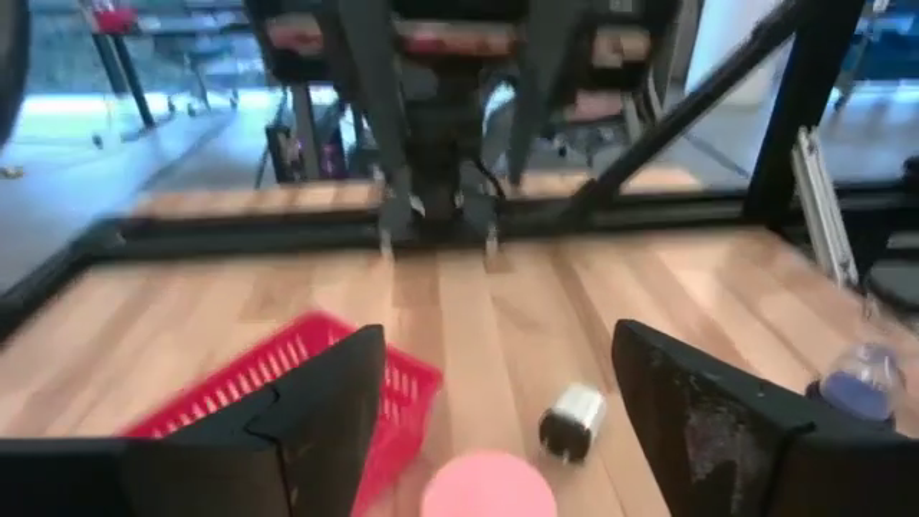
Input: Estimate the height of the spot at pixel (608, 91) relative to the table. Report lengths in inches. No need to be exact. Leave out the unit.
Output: 8
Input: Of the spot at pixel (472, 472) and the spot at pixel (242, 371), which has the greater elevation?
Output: spot at pixel (472, 472)
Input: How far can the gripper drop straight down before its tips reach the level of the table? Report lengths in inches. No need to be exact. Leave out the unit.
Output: 7
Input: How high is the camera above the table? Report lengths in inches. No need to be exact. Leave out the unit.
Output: 10
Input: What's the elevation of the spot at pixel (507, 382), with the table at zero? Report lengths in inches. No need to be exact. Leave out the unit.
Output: 0
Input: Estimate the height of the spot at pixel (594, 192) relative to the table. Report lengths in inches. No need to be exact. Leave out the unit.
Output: 2
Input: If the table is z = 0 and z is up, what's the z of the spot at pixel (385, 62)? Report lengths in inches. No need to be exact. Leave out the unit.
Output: 9
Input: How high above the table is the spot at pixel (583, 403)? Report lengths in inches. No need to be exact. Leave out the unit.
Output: 1
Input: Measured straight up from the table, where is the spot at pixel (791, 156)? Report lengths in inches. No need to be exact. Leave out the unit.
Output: 3
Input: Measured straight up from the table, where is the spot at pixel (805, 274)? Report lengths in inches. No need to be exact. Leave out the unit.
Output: 0
